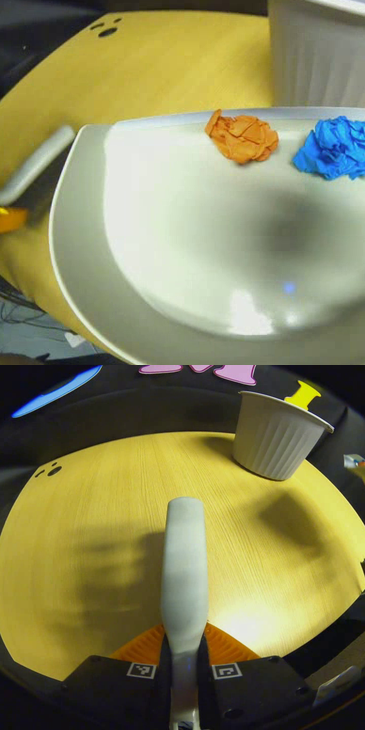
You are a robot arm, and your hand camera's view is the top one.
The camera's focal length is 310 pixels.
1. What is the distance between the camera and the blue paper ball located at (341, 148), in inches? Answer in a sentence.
The camera sees the blue paper ball located at (341, 148) at a depth of 6 inches.
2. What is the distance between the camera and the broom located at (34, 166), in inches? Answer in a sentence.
The camera sees the broom located at (34, 166) at a depth of 16 inches.
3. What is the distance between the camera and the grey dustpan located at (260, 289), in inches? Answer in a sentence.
The camera sees the grey dustpan located at (260, 289) at a depth of 6 inches.
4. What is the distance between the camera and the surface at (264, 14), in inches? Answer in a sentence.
The camera sees the surface at (264, 14) at a depth of 24 inches.
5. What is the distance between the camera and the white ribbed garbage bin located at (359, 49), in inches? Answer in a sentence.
The camera sees the white ribbed garbage bin located at (359, 49) at a depth of 8 inches.
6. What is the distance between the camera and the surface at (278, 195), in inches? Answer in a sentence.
The camera sees the surface at (278, 195) at a depth of 7 inches.
